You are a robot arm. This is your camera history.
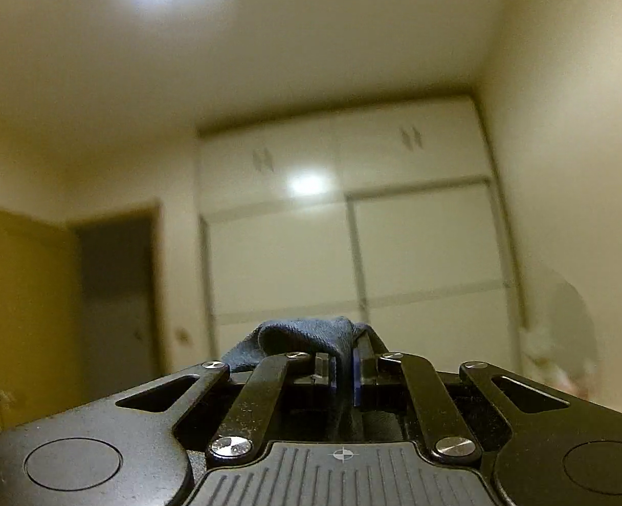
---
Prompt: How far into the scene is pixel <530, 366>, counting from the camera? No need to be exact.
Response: 1.6 meters

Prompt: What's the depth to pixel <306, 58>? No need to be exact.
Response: 1.9 meters

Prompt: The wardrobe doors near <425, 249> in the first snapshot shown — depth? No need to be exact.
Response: 2.1 meters

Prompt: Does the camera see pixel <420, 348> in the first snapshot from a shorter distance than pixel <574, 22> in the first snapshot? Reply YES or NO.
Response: NO

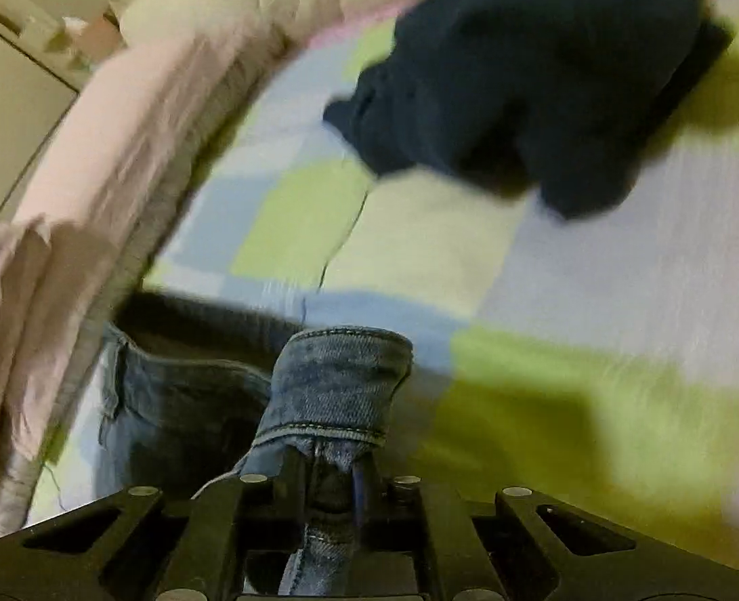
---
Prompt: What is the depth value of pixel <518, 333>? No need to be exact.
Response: 0.3 meters

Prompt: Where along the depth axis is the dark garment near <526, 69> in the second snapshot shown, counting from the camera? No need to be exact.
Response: 0.2 meters

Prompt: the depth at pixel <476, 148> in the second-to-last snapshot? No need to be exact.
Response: 2.1 meters

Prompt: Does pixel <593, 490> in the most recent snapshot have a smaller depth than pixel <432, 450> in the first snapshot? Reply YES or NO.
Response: NO

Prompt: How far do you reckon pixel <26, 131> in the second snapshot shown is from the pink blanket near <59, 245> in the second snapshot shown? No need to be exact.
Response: 1.4 meters

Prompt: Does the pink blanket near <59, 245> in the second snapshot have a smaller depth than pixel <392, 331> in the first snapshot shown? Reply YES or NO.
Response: YES

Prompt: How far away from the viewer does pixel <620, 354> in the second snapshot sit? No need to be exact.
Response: 0.2 meters

